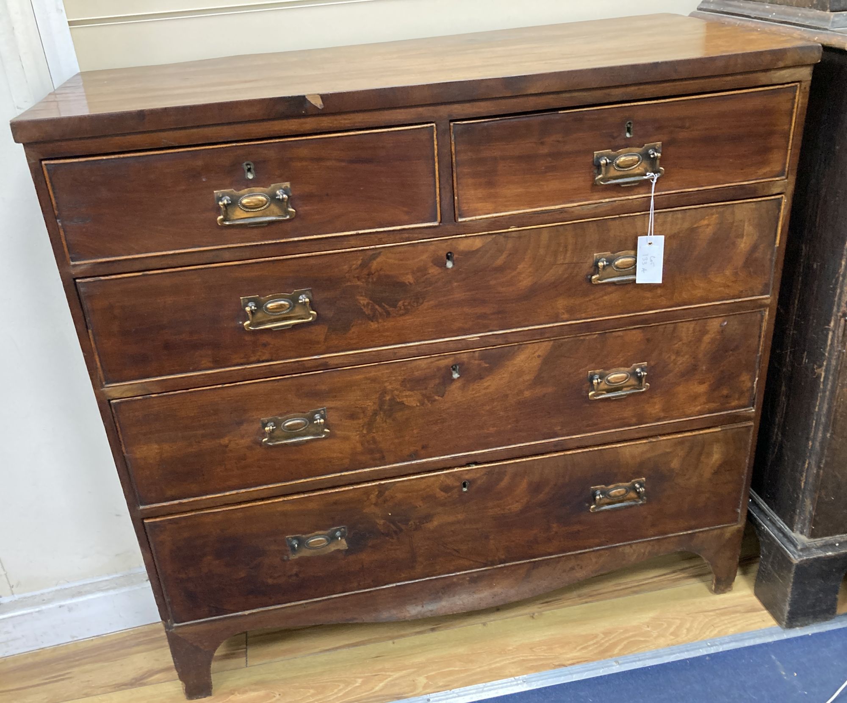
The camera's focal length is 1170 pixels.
The mahogany chest of drawers @ 422,312: how wide? Roughly is fine.
1.0 m.
Between the mahogany chest of drawers @ 422,312 and the oval brass handle plate @ 255,205, how far is it? Roughly is fine.
0.3 m.
How far is the string tie on tag @ 651,207 located from the drawer front @ 422,289? Roughly is fine.
0.3 m.
Which of the two, the oval brass handle plate @ 255,205 or the drawer front @ 422,289, is bigger when measured along its longest axis?
The drawer front.
Roughly how long would you say the string tie on tag is? Roughly is fine.
0.1 m.
